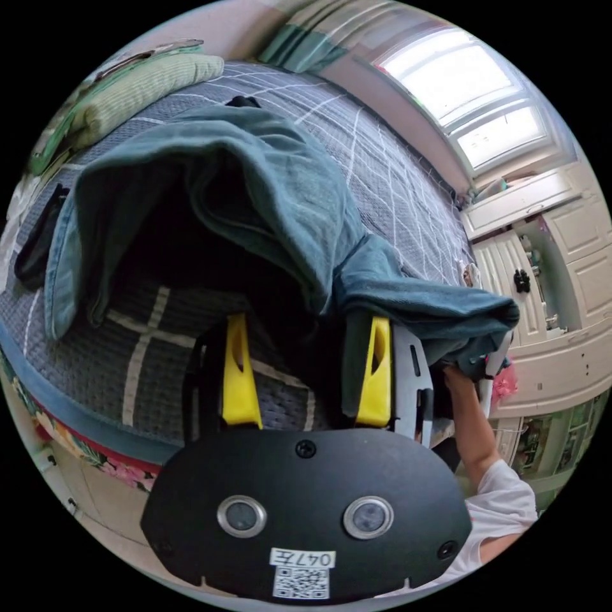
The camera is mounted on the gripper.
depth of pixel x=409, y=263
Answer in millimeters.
441 mm
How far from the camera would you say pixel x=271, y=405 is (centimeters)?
17.3 cm
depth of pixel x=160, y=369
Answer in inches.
5.0 in
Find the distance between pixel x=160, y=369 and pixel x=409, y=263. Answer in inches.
21.7 in
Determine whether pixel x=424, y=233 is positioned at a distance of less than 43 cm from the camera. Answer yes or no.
No
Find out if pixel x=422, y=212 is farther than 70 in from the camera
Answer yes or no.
No
